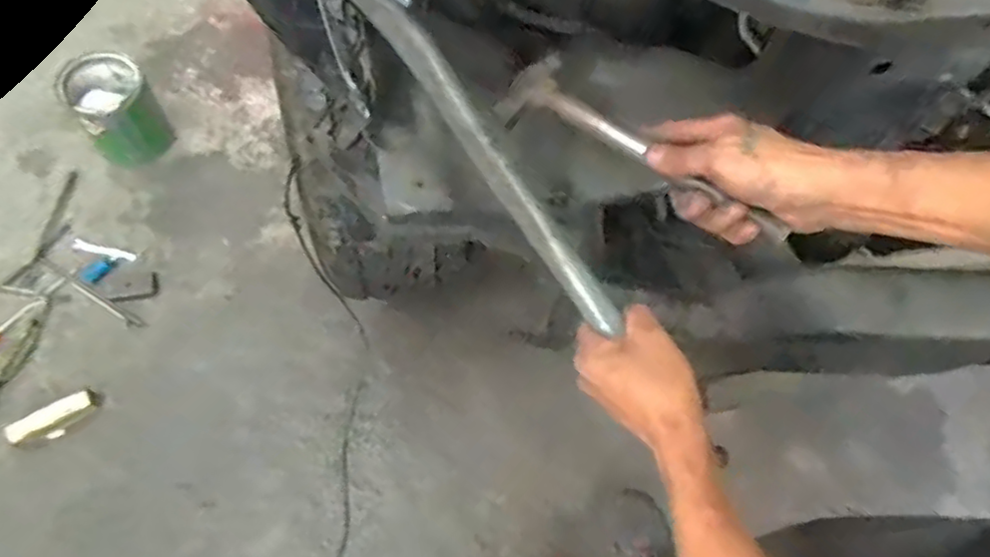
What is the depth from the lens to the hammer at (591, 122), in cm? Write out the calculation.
Edge pixels: (506, 95), (790, 231)
Real size across the view ~ 24.7 cm
Apparent size = sqrt((790 - 506)**2 + (231 - 95)**2) = 315 px
Focal length ~ 640 px
Depth = focal length * real size / apparent size = 640 * 24.7 / 315 = 50.2 cm
